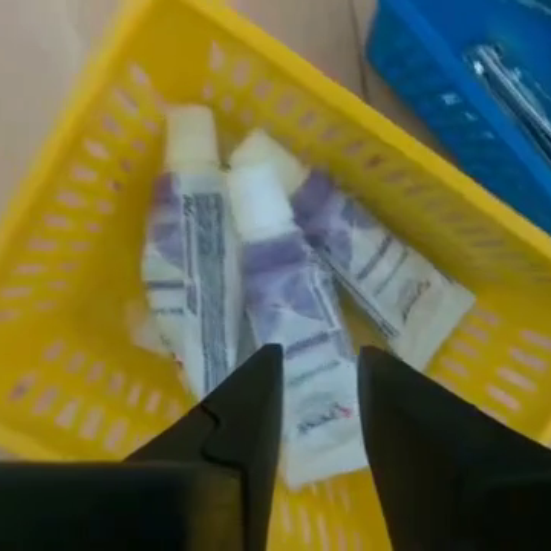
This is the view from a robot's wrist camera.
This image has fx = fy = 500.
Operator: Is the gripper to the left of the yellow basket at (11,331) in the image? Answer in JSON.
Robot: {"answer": false}
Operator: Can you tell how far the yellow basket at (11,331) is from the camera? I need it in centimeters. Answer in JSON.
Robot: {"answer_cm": 12.8}
